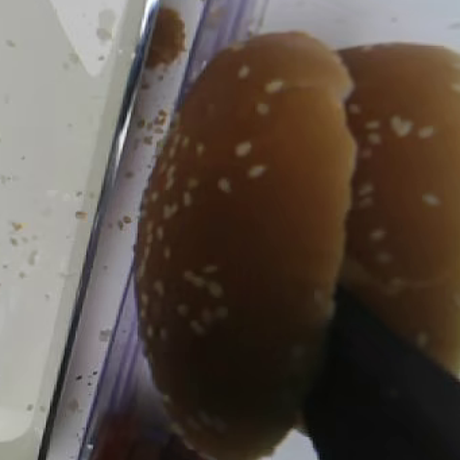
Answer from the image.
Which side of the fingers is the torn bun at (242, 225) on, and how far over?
Right: 1.6 cm.

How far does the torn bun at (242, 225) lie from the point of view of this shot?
Around 10.7 cm.

